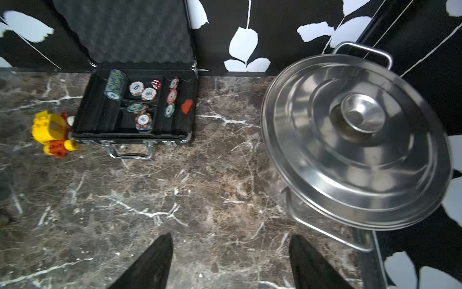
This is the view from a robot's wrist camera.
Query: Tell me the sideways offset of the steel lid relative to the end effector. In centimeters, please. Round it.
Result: 17cm to the right
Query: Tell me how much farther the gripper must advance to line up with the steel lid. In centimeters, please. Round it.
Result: 14cm
